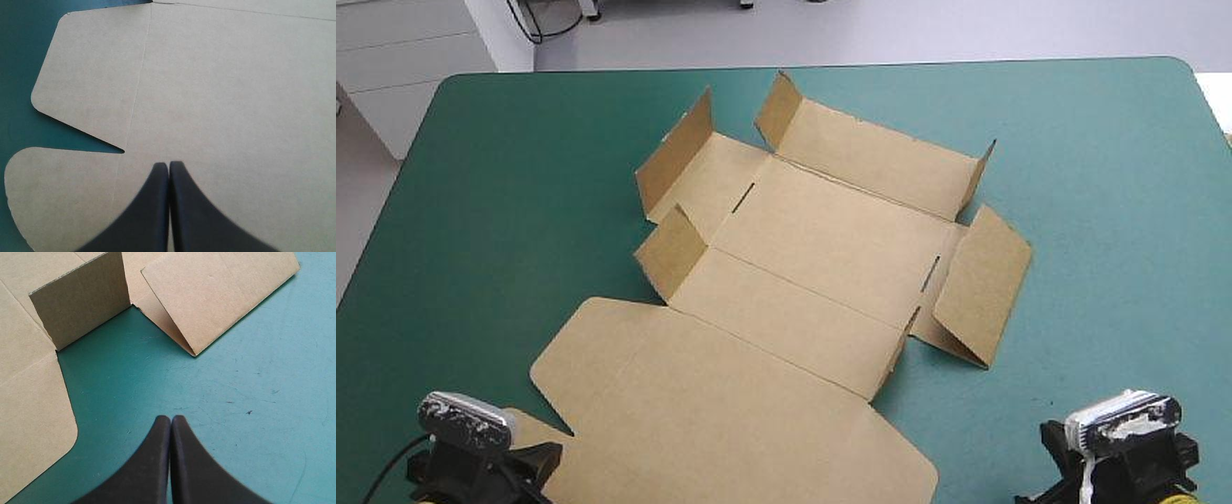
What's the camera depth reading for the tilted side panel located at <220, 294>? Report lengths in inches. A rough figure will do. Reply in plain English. Close to 11 inches.
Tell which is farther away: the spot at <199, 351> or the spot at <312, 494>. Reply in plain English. The spot at <199, 351> is further away.
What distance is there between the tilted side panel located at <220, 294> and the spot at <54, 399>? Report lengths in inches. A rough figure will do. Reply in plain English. Around 8 inches.
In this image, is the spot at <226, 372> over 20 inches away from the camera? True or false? False
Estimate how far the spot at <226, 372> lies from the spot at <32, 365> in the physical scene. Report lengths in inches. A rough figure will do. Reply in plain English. Looks like 8 inches.
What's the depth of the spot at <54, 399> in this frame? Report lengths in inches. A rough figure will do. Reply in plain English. 10 inches or so.
